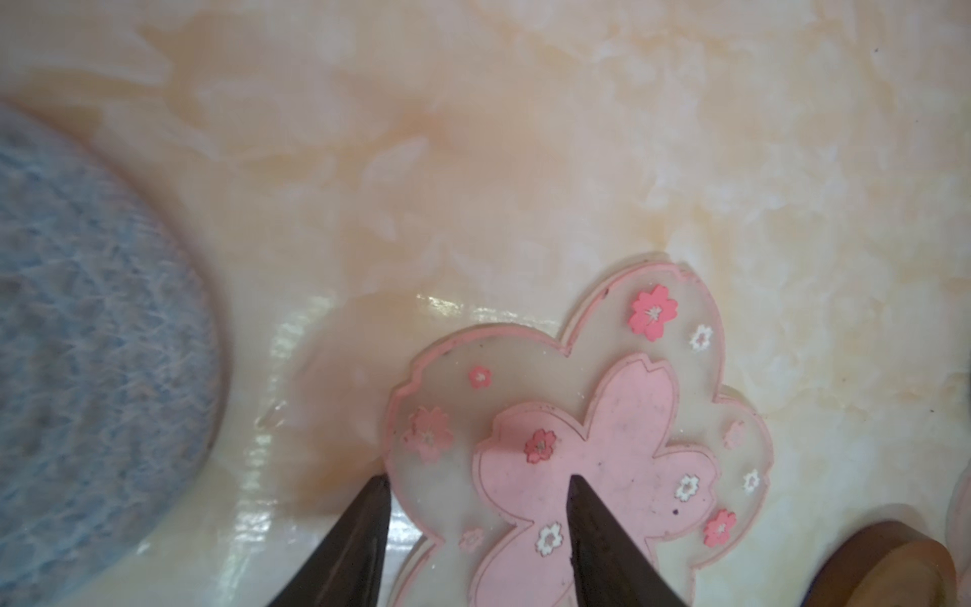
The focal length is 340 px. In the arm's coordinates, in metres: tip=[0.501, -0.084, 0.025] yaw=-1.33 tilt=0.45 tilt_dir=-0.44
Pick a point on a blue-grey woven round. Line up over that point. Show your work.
Blue-grey woven round: pixel (94, 342)
Spot straight below the gripper: (471, 471)
Error right in the picture: about -0.084 m
Error up in the picture: about 0.045 m
Picture right, in the arm's axes = (cos(yaw), sin(yaw)) = (cos(-1.33), sin(-1.33)) = (0.238, -0.971)
Picture up, in the arm's axes = (-sin(yaw), cos(yaw)) = (0.971, 0.238)
Move = error right * picture right + error up * picture up = -0.084 * (0.238, -0.971) + 0.045 * (0.971, 0.238) = (0.024, 0.092) m
Target = tip + move = (0.501, -0.084) + (0.024, 0.092) = (0.525, 0.008) m
Distance to move = sqrt(0.024^2 + 0.092^2) = 0.095 m
Lined up to begin with (within 0.02 m)? 0.095 >= 0.02, so no
